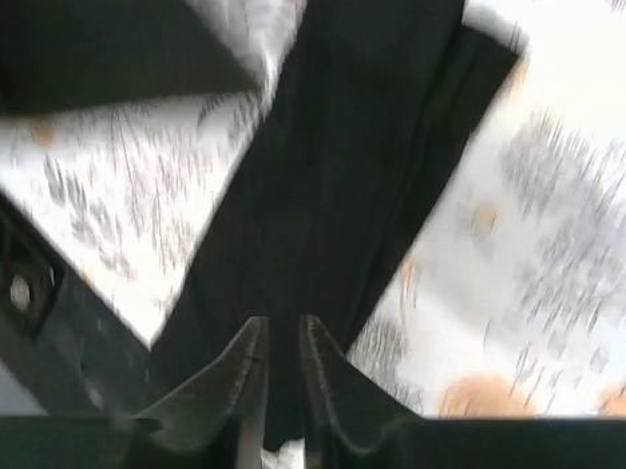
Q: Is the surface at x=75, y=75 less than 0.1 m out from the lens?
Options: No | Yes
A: No
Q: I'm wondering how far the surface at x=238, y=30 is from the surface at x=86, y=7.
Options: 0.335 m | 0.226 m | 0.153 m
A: 0.153 m
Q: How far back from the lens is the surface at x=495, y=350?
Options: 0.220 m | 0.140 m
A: 0.220 m
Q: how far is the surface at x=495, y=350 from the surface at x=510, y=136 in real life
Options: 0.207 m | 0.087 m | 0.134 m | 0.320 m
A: 0.087 m
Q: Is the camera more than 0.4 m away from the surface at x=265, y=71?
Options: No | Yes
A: No
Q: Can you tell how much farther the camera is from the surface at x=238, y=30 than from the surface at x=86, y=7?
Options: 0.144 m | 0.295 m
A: 0.144 m
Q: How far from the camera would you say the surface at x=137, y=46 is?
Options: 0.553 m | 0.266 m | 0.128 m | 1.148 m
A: 0.128 m
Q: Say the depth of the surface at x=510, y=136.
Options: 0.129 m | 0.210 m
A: 0.210 m
